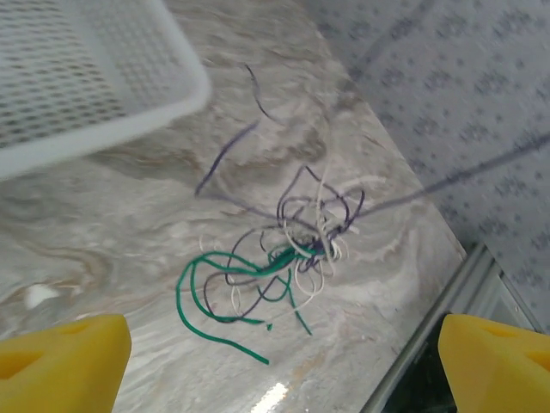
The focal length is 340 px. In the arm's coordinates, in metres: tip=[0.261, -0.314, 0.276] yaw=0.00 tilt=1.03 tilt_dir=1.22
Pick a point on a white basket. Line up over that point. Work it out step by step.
White basket: at (98, 73)
Where the gripper would land: (134, 367)
Error right in the picture ≈ -0.099 m
Error up in the picture ≈ 0.290 m
Picture right, in the arm's axes = (cos(yaw), sin(yaw)) = (cos(0.00), sin(0.00)) = (1.000, 0.000)
Picture up, in the arm's axes = (-sin(yaw), cos(yaw)) = (0.000, 1.000)
Move = error right · picture right + error up · picture up = -0.099 · (1.000, 0.000) + 0.290 · (0.000, 1.000) = (-0.099, 0.290) m
Target = tip + move = (0.261, -0.314) + (-0.099, 0.290) = (0.162, -0.024) m
Distance to move = √((-0.099)² + 0.290²) = 0.306 m
Already lined up (within 0.02 m)? 0.306 ≥ 0.02, so no
